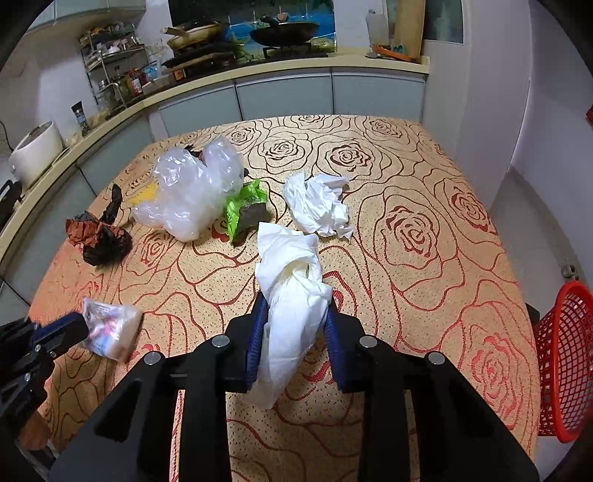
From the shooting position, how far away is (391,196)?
0.22m

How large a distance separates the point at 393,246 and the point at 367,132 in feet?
0.80

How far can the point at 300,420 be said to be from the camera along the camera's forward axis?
4.09 inches

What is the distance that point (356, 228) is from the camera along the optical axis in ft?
0.64

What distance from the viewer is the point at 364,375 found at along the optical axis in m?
0.07

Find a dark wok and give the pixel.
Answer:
(285, 27)

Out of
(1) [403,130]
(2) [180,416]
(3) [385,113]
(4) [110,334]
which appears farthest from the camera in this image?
(3) [385,113]

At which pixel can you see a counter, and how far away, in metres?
[426,230], 0.185 metres

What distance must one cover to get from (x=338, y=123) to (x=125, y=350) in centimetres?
44.0

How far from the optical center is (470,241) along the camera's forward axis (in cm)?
17.0

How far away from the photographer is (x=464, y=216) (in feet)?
0.62

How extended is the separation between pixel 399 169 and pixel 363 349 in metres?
0.24

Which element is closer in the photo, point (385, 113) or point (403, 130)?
point (403, 130)

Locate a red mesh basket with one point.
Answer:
(567,356)

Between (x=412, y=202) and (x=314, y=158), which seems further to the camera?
(x=314, y=158)

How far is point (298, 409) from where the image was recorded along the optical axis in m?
0.11

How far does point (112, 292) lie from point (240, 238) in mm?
153

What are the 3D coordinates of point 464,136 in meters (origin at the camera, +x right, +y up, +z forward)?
(0.546, 0.345, 0.522)

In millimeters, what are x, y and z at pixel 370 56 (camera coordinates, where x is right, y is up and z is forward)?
(317, 780, 673)

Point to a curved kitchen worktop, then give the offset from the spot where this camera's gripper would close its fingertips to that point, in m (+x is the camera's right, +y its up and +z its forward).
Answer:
(296, 63), offset (0.005, 0.675, 0.498)

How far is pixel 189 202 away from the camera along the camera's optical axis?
0.18 metres
